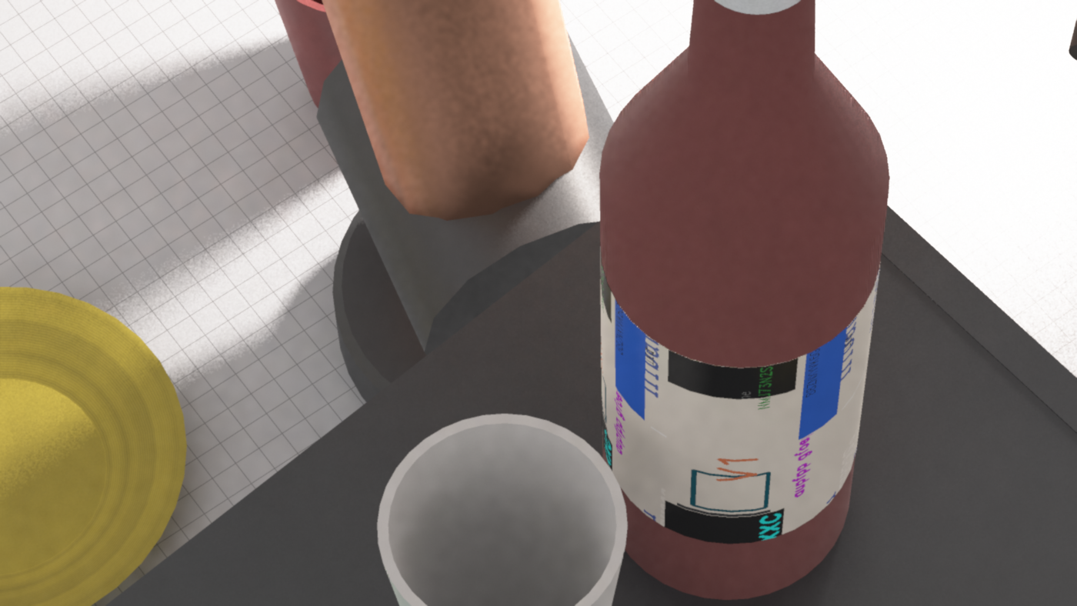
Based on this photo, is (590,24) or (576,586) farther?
(590,24)

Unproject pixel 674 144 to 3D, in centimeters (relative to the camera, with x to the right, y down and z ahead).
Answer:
(3.4, -4.0, 88.6)

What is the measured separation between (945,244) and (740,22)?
65.8 cm

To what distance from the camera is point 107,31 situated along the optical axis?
60.68 inches

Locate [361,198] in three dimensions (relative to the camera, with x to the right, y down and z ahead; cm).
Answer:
(-6.9, -4.1, 136.2)

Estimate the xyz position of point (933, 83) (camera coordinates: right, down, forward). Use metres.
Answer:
(0.170, -0.095, 1.519)

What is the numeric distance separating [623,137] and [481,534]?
0.162m

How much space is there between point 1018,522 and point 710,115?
256 mm

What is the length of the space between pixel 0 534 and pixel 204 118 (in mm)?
212

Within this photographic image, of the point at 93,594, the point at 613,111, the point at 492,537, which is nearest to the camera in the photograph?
the point at 492,537

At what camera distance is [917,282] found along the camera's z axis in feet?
3.668

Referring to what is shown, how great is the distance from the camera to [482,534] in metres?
1.024

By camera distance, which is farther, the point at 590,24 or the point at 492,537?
the point at 590,24

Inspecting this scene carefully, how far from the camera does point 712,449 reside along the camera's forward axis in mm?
979

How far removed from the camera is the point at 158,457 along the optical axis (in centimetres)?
142.2

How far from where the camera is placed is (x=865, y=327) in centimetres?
96.0

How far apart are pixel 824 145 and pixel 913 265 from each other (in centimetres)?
24.3

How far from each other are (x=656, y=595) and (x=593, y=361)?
83 mm

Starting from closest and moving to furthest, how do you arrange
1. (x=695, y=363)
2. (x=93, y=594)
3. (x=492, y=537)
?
(x=695, y=363), (x=492, y=537), (x=93, y=594)

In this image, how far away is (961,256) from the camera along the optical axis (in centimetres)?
147.7

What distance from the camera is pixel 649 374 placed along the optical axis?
0.959 m

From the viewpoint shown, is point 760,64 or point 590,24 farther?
point 590,24

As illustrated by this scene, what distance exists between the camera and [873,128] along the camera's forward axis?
92.1cm
